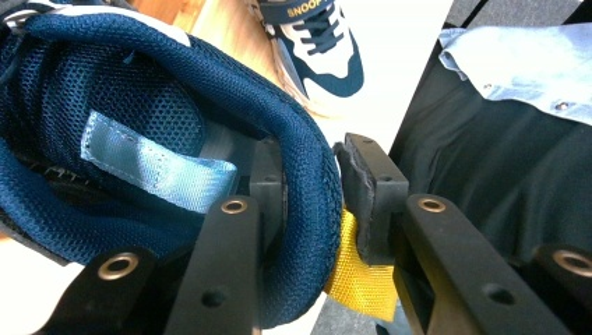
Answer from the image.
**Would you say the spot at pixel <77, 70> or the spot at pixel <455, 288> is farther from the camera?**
The spot at pixel <77, 70>

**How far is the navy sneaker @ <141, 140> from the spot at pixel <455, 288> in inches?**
About 4.9 inches

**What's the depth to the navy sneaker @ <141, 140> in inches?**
About 5.0 inches

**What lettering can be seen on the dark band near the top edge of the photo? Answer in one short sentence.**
The letters "SNOOP" can be seen on the band.

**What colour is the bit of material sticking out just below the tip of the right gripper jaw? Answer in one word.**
Yellow

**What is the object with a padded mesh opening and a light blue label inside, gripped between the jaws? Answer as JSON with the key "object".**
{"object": "shoe"}

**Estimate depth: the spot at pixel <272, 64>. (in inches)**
About 14.5 inches

